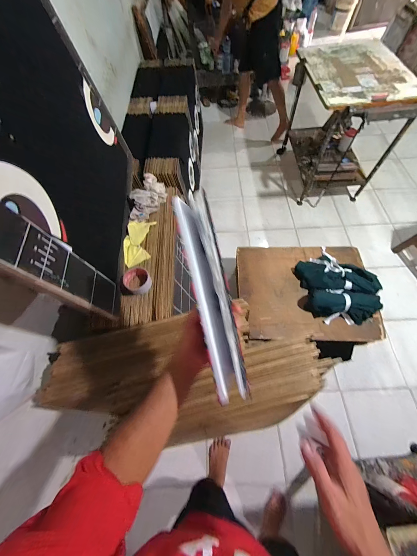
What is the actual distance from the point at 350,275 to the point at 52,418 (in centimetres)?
148.3

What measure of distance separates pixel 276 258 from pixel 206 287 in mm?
1168

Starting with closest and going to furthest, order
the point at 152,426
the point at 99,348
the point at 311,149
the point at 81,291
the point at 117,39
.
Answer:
the point at 152,426, the point at 81,291, the point at 99,348, the point at 117,39, the point at 311,149

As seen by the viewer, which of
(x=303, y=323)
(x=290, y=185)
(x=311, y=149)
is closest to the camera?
(x=303, y=323)

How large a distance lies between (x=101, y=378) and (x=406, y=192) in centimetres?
264.0

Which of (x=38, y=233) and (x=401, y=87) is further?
(x=401, y=87)

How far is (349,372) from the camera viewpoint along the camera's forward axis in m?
1.308

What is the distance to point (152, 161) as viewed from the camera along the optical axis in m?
1.330

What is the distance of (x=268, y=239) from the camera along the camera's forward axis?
5.943 feet

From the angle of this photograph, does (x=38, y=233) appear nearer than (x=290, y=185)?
Yes

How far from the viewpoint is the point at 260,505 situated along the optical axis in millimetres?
1062

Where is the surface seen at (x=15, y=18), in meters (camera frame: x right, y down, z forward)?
(-0.411, -0.551, 0.455)

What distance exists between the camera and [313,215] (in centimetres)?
188.3

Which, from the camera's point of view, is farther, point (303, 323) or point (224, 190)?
point (224, 190)

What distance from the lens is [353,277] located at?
1189mm

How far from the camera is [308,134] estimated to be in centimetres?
195.9

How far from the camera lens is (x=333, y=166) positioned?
163.1 cm

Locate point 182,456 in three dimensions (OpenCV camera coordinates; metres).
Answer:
(-0.142, 0.961, 1.155)

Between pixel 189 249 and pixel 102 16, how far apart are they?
1887 mm

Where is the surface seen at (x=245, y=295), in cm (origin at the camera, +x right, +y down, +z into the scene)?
(22.6, 10.5, 130.5)

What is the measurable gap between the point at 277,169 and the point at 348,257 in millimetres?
1302

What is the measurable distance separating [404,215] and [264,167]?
4.191 ft

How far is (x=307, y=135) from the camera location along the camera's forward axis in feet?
6.358
